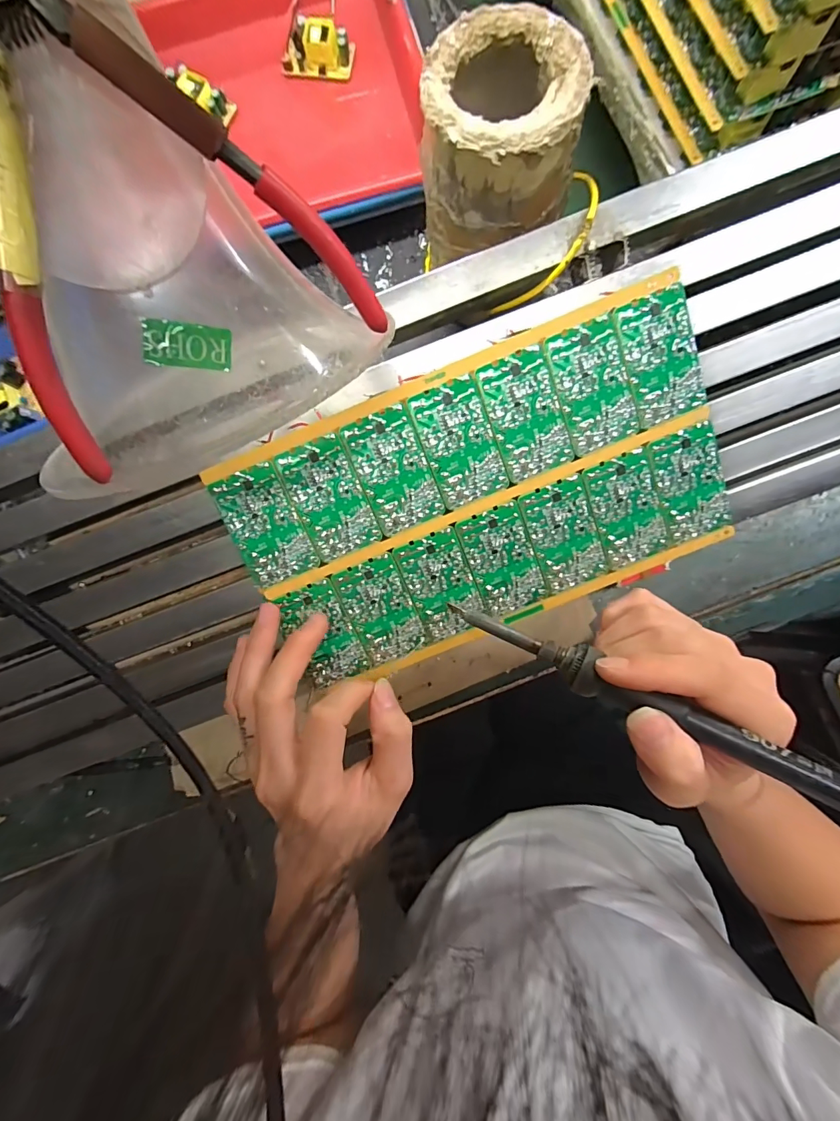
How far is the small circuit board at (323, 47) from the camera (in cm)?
38.7
